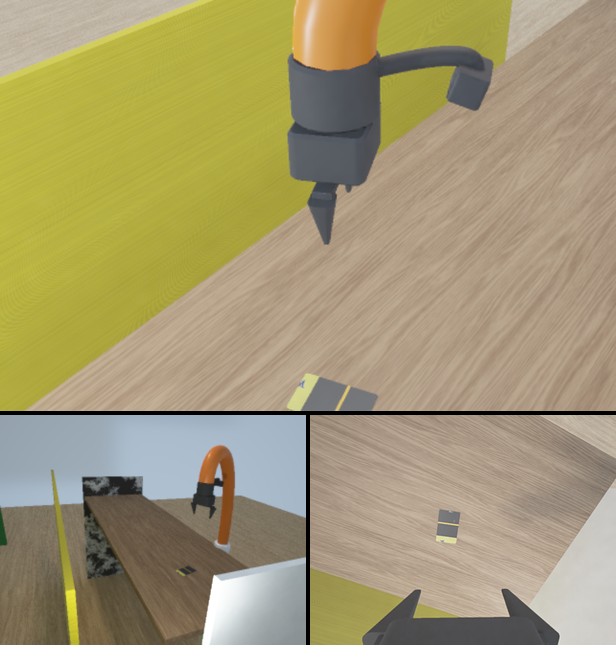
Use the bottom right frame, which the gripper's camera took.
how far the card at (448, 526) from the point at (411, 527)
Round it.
9cm
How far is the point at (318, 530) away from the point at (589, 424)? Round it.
They're about 170cm apart.
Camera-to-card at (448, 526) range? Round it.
Maybe 40cm.
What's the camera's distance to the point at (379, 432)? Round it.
Somewhere near 33cm.
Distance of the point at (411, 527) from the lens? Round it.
The point at (411, 527) sits about 40cm away.
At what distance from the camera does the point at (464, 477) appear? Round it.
The point at (464, 477) sits about 37cm away.
